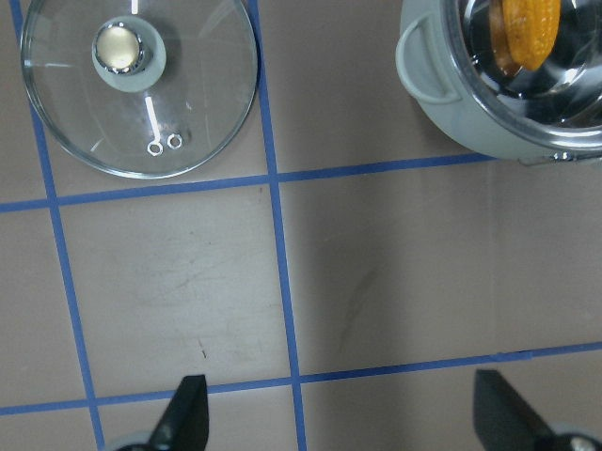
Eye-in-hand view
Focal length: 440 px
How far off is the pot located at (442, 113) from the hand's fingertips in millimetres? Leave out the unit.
287

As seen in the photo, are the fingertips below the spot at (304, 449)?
no

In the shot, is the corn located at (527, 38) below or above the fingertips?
above

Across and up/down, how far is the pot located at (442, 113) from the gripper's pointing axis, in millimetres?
right: 108; up: 133

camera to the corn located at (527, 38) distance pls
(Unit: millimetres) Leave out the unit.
379

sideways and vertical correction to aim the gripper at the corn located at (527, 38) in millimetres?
right: 183; up: 198

